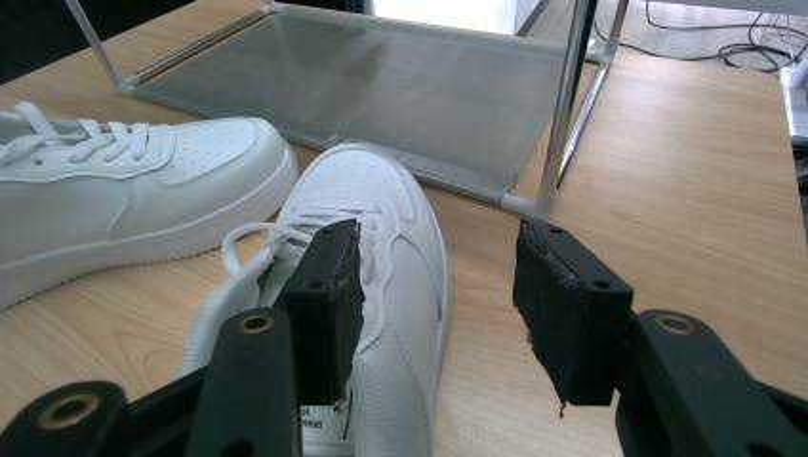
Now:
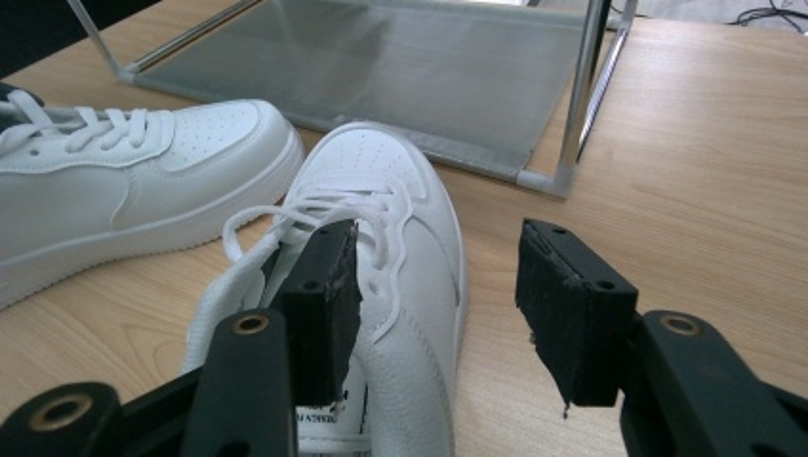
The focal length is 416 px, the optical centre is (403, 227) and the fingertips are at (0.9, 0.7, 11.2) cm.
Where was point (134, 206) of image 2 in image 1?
[132, 216]
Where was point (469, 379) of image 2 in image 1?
[449, 392]
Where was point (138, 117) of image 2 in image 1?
[139, 130]
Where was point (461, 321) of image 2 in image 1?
[443, 336]
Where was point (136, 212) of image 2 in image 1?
[133, 222]
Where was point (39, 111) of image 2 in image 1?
[44, 122]
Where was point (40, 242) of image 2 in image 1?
[38, 249]
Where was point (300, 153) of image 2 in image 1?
[294, 170]
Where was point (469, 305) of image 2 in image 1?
[451, 321]
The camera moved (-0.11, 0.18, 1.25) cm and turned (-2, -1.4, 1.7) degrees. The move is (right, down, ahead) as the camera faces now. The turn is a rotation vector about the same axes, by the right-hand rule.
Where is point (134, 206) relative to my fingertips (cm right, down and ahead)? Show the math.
In image 1: (132, 216)
Lens distortion: small, but the point shifts too little to triangulate reliably
Depth: about 25.3 cm
Right of the camera = (x - centre x) * depth / focal length = (134 - 403) * 25.3 / 416 = -16.4 cm
Down from the camera = (y - centre y) * depth / focal length = (206 - 227) * 25.3 / 416 = -1.3 cm
Offset = (right, down, depth) - fingertips = (-16.4, -1.3, 25.3) - (0.9, 0.7, 11.2) = (-17.3, -2.0, 14.1) cm
Would the fingertips close on that exact spot? no
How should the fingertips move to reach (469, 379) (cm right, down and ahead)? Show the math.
In image 1: (449, 392)
Lens distortion: small
With the camera's turn undone = (449, 392) rotated by (2, 1.4, -1.7) degrees = (463, 374)
Parallax in x = 463 - 469 = -6 px, too small to triangulate
Depth: about 20.8 cm
Right of the camera = (x - centre x) * depth / focal length = (469 - 403) * 20.8 / 416 = 3.3 cm
Down from the camera = (y - centre y) * depth / focal length = (379 - 227) * 20.8 / 416 = 7.6 cm
Offset = (right, down, depth) - fingertips = (3.3, 7.6, 20.8) - (0.9, 0.7, 11.2) = (2.4, 6.9, 9.6) cm
Would the fingertips close on that exact spot? no
